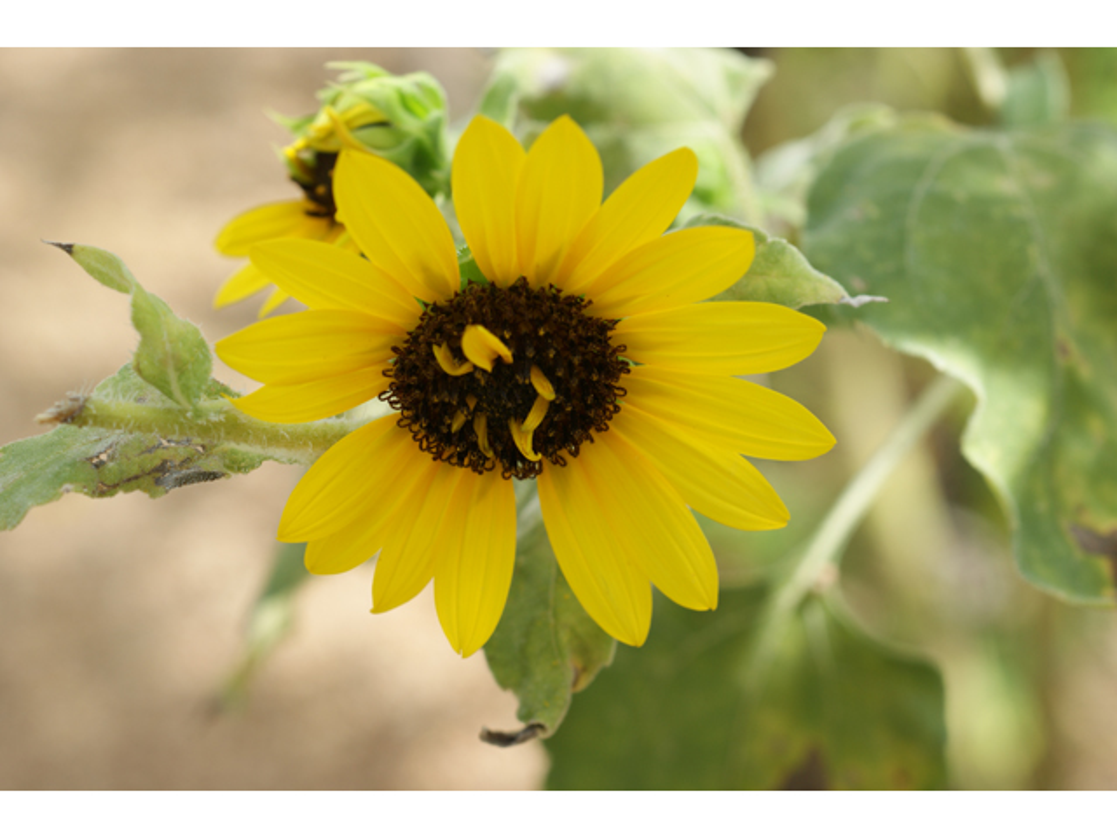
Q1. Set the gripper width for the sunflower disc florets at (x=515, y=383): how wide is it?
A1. 3.0 cm

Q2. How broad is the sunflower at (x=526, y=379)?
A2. 7.4 cm

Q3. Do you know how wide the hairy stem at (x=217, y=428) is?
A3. 0.5 cm

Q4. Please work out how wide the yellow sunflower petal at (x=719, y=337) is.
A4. 0.8 cm

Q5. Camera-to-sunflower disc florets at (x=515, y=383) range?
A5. 15.4 cm

